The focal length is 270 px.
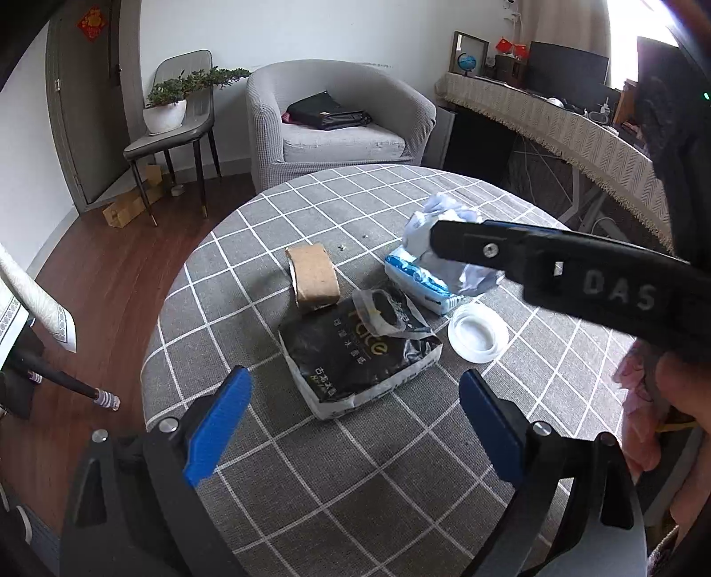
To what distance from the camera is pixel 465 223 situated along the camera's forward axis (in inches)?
4.24

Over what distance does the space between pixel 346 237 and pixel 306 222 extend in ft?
0.130

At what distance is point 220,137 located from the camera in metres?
1.213

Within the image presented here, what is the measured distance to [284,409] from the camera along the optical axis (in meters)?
0.126

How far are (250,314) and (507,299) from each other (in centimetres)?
18.6

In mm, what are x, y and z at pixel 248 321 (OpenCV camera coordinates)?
(-64, 16, 158)

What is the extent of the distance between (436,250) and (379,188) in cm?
18.6

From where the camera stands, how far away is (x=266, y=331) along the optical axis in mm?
155

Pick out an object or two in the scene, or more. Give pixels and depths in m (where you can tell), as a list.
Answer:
- cloth-covered desk (577, 129)
- black packet (360, 350): 0.129 m
- brown paper cup sleeve (313, 275): 0.137 m
- grey armchair (344, 144): 0.872 m
- grey checked cloth (400, 465): 0.110 m
- potted plant (166, 111): 0.770 m

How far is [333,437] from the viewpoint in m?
0.118

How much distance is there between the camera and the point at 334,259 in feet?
0.657

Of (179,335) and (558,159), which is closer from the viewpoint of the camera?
(179,335)

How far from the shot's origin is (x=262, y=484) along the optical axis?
0.098 meters

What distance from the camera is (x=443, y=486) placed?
0.103 m

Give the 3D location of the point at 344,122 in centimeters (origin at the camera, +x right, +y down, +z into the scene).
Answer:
(-3.8, -70.9, 96.4)

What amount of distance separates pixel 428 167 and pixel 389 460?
1.670 meters

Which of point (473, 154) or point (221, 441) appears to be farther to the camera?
point (473, 154)

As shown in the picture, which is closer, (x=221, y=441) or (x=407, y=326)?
(x=221, y=441)
